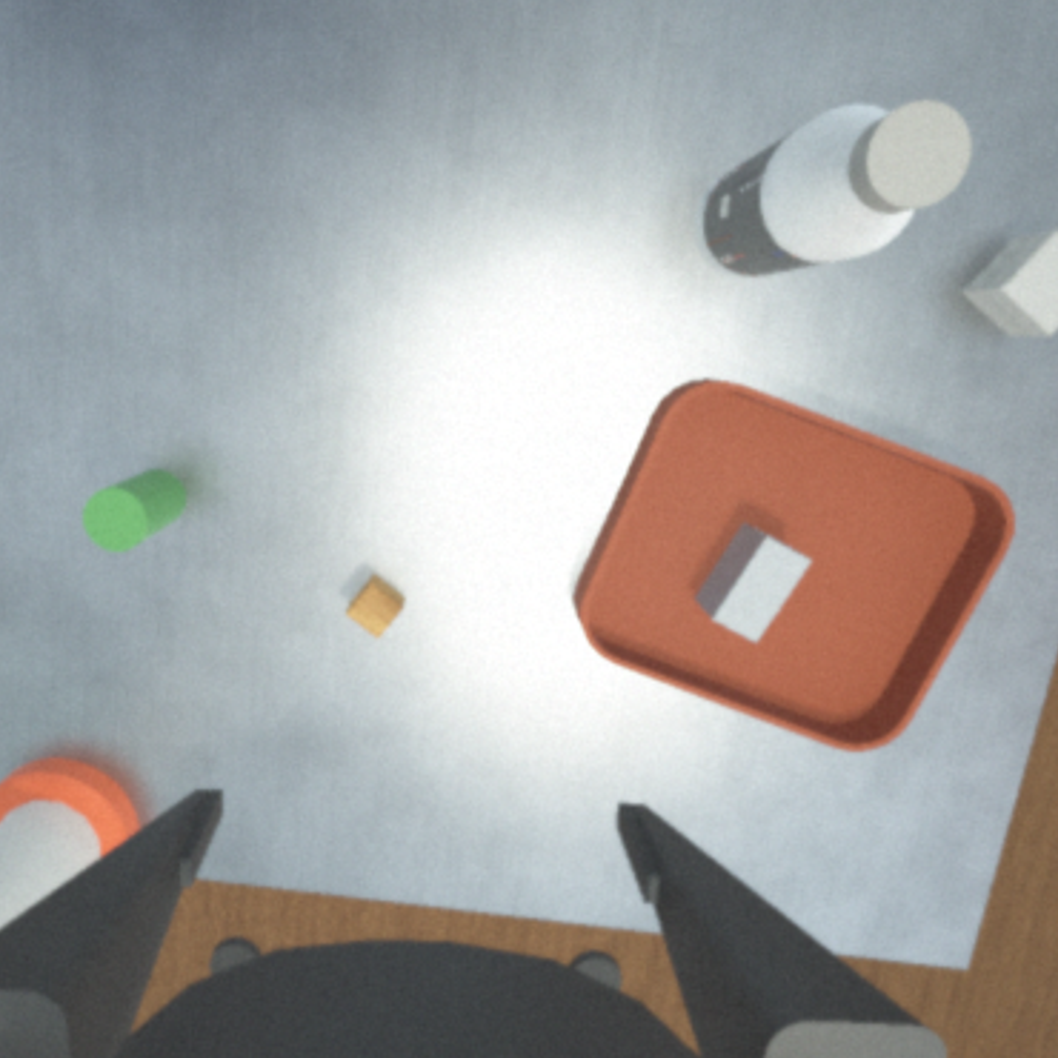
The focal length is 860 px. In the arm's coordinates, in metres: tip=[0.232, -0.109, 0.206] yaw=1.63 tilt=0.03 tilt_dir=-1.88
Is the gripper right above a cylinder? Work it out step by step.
Cylinder: at (132, 510)
Going straight down, the gripper lands at: (443, 498)
Offset right in the image ≈ -0.141 m
Offset up in the image ≈ 0.001 m
Image right, in the arm's axes = (cos(yaw), sin(yaw)) = (cos(1.63), sin(1.63)) = (-0.059, 0.998)
Image up, in the arm's axes = (-sin(yaw), cos(yaw)) = (-0.998, -0.059)
Move = offset right · image right + offset up · image up = -0.141 · (-0.059, 0.998) + 0.001 · (-0.998, -0.059) = (0.007, -0.141) m
New position = tip + move = (0.232, -0.109) + (0.007, -0.141) = (0.239, -0.250) m
Length of the move = √(0.007² + (-0.141)²) = 0.141 m
Lined up (within 0.02 m)? 0.141 ≥ 0.02, so no
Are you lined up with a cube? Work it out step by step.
Cube: at (376, 607)
Going straight down, the gripper lands at: (443, 498)
Offset right in the image ≈ -0.032 m
Offset up in the image ≈ -0.053 m
Image right, in the arm's axes = (cos(yaw), sin(yaw)) = (cos(1.63), sin(1.63)) = (-0.059, 0.998)
Image up, in the arm's axes = (-sin(yaw), cos(yaw)) = (-0.998, -0.059)
Move = offset right · image right + offset up · image up = -0.032 · (-0.059, 0.998) + (-0.053) · (-0.998, -0.059) = (0.055, -0.029) m
New position = tip + move = (0.232, -0.109) + (0.055, -0.029) = (0.287, -0.138) m
Length of the move = √(0.055² + (-0.029)²) = 0.062 m
Lined up (within 0.02 m)? 0.062 ≥ 0.02, so no
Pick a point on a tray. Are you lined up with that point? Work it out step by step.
Tray: at (819, 501)
Going straight down, the gripper lands at: (443, 498)
Offset right in the image ≈ 0.189 m
Offset up in the image ≈ 0.005 m
Image right, in the arm's axes = (cos(yaw), sin(yaw)) = (cos(1.63), sin(1.63)) = (-0.059, 0.998)
Image up, in the arm's axes = (-sin(yaw), cos(yaw)) = (-0.998, -0.059)
Move = offset right · image right + offset up · image up = 0.189 · (-0.059, 0.998) + 0.005 · (-0.998, -0.059) = (-0.016, 0.188) m
New position = tip + move = (0.232, -0.109) + (-0.016, 0.188) = (0.216, 0.079) m
Length of the move = √((-0.016)² + 0.188²) = 0.189 m
Lined up (within 0.02 m)? 0.189 ≥ 0.02, so no
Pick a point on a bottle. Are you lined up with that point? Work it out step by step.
Bottle: at (830, 190)
Going straight down, the gripper lands at: (443, 498)
Offset right in the image ≈ 0.126 m
Offset up in the image ≈ 0.131 m
Image right, in the arm's axes = (cos(yaw), sin(yaw)) = (cos(1.63), sin(1.63)) = (-0.059, 0.998)
Image up, in the arm's axes = (-sin(yaw), cos(yaw)) = (-0.998, -0.059)
Move = offset right · image right + offset up · image up = 0.126 · (-0.059, 0.998) + 0.131 · (-0.998, -0.059) = (-0.138, 0.118) m
New position = tip + move = (0.232, -0.109) + (-0.138, 0.118) = (0.094, 0.009) m
Length of the move = √((-0.138)² + 0.118²) = 0.182 m
Lined up (within 0.02 m)? 0.182 ≥ 0.02, so no
